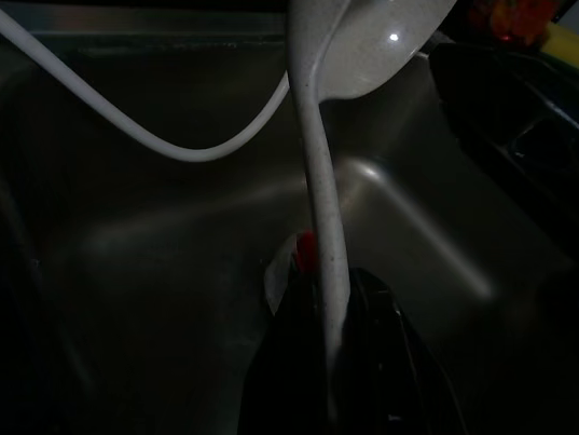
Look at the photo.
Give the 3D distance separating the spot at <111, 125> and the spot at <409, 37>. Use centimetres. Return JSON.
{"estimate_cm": 21.6}
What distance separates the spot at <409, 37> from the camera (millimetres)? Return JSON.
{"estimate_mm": 151}
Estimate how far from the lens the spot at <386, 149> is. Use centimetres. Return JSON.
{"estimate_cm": 54.3}
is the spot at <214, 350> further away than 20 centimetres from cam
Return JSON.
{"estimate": true}
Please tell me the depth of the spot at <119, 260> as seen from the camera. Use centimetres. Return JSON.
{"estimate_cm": 36.9}
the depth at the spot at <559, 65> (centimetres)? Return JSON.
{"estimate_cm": 54.8}
